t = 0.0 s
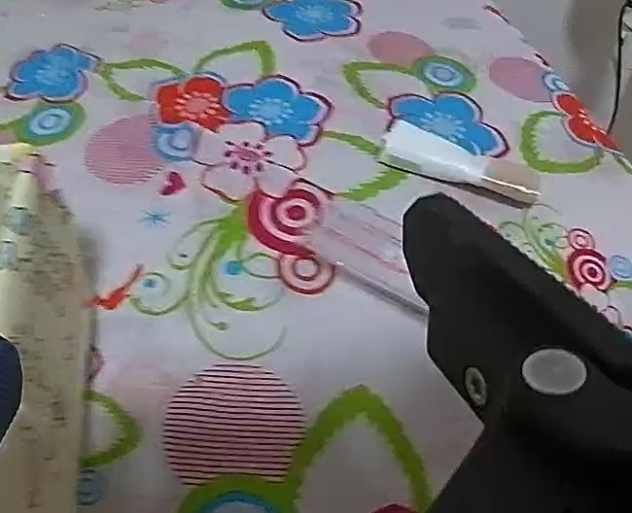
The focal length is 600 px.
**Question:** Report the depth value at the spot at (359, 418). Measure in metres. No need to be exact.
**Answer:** 0.25 m

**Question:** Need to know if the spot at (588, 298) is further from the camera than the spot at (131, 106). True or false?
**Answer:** false

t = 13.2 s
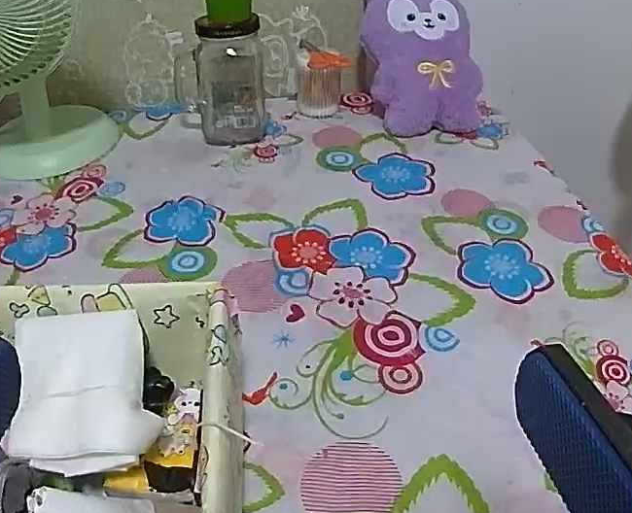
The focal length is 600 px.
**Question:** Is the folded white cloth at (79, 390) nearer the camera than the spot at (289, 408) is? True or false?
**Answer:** true

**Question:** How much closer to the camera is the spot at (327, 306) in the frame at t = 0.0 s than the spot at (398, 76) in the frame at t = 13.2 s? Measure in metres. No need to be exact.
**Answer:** 0.38 m

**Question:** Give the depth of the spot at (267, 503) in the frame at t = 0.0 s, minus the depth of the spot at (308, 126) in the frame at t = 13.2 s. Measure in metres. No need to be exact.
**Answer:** -0.48 m

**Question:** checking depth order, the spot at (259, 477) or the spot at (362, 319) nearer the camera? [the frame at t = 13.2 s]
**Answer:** the spot at (259, 477)

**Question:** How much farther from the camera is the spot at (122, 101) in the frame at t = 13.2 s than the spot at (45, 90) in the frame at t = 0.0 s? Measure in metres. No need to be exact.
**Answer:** 0.37 m

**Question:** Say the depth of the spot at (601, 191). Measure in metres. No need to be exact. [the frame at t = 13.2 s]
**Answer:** 0.96 m

